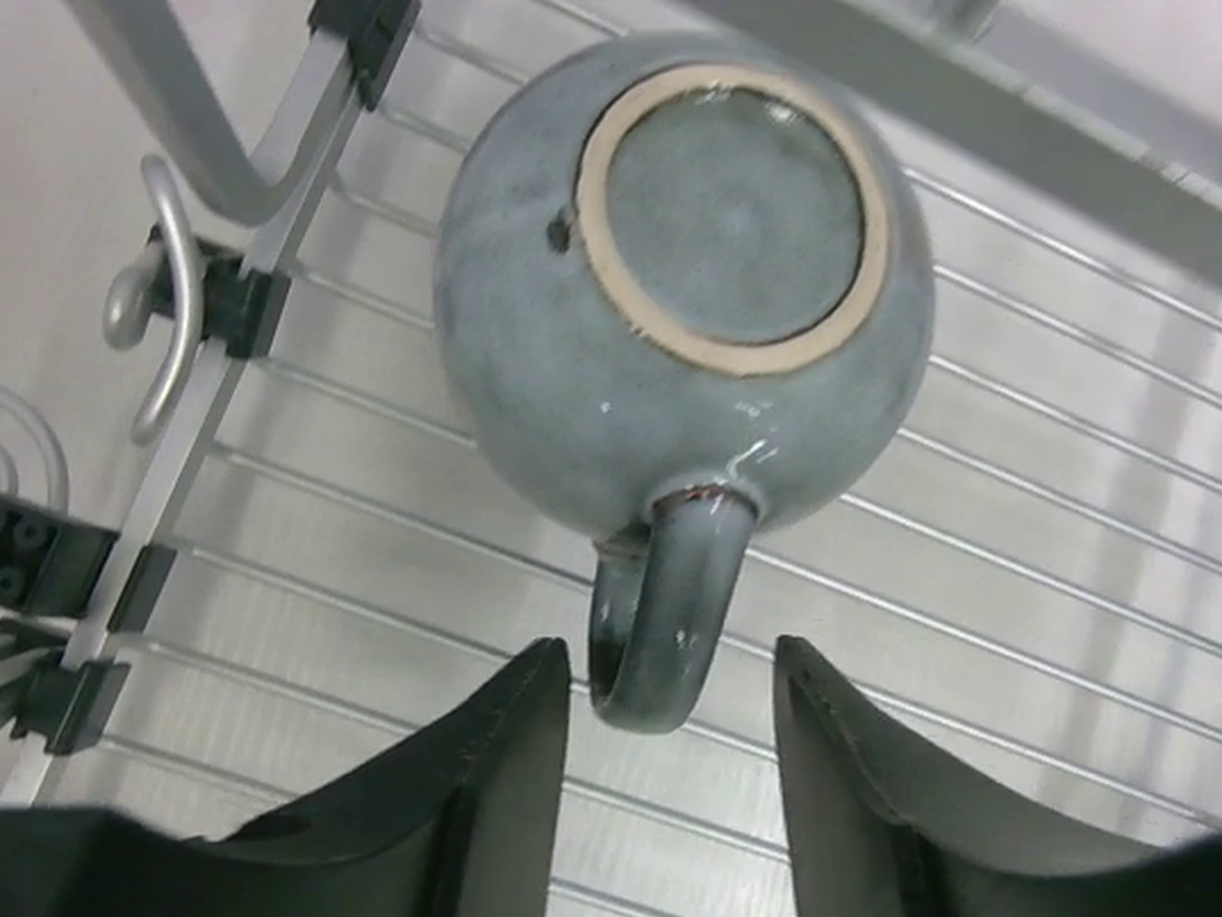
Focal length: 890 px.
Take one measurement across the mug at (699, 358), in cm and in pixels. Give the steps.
Real span ≈ 8.6 cm
Edge pixels: (485, 453), (930, 256)
Span in pixels = sqrt((930 - 485)^2 + (453 - 256)^2) = 487 px
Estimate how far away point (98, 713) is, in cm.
18.1
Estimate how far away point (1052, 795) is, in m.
0.29
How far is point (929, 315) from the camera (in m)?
0.16
